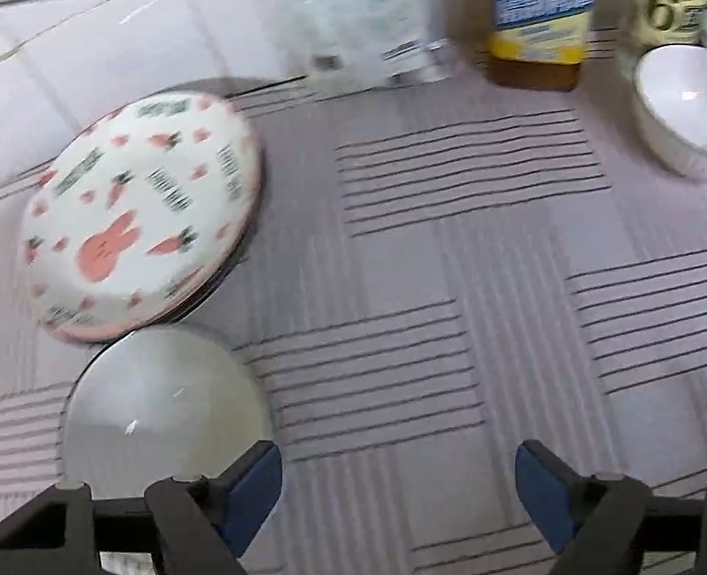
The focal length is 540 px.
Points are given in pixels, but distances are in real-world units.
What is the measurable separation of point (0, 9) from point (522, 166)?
416 mm

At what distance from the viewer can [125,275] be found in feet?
1.145

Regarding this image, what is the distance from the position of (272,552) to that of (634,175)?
0.344m

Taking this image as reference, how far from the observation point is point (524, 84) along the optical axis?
389 millimetres

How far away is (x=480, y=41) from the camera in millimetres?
427

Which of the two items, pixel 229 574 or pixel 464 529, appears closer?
pixel 229 574

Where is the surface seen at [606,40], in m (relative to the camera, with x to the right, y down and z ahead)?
(0.220, -0.225, 0.413)

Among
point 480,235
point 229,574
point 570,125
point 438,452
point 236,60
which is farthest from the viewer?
point 236,60

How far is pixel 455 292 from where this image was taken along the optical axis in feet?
1.077

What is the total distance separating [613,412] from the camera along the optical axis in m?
0.279

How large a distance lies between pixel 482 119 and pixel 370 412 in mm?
231

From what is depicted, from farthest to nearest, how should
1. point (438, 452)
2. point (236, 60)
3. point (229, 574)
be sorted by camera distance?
point (236, 60), point (438, 452), point (229, 574)

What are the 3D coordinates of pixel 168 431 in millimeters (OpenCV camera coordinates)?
(-101, 76, 274)

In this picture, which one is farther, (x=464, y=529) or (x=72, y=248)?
(x=72, y=248)

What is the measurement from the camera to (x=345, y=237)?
0.358 metres

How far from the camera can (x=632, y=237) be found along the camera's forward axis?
0.326 metres

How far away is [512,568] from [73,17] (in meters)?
0.479

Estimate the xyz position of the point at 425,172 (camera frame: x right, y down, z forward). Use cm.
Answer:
(5.0, -8.1, 37.2)

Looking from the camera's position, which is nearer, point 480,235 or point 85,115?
point 480,235

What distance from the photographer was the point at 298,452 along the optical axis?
30.0 cm

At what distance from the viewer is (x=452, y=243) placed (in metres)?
0.344

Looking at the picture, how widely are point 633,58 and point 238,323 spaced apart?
36.3 cm

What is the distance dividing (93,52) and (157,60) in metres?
0.056
